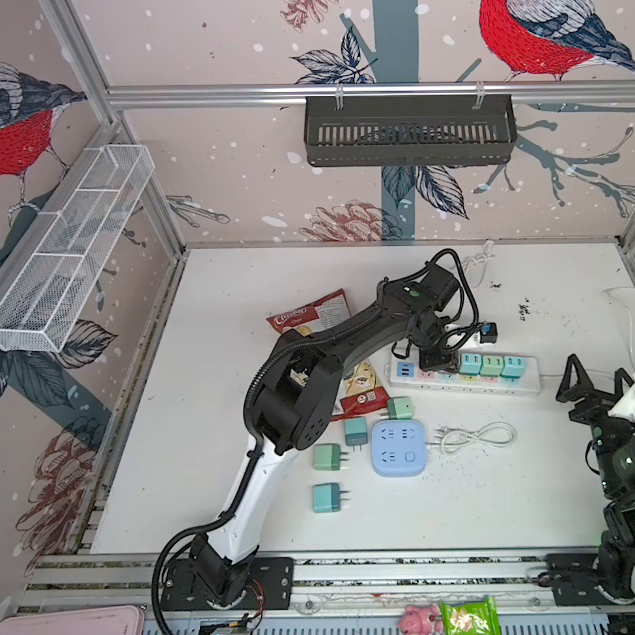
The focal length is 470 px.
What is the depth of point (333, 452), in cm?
86.3
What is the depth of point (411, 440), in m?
0.873
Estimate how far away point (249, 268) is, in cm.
120.2
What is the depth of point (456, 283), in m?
0.824
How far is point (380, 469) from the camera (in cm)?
85.4
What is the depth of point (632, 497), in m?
0.622
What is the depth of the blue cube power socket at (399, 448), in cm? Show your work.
Actual span: about 10.1 cm
Edges: (399, 419), (399, 477)
Span in pixels = 477 - 419 = 58 px
Distance = focal length * actual span / span in pixels = 470 * 10.1 / 58 = 81.8 cm
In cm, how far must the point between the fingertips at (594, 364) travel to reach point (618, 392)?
6.4
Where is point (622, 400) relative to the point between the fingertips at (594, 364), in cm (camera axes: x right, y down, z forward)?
-0.5, 3.5, -10.1
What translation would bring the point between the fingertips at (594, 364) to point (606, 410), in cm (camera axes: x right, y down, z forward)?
-2.5, 5.3, -9.1
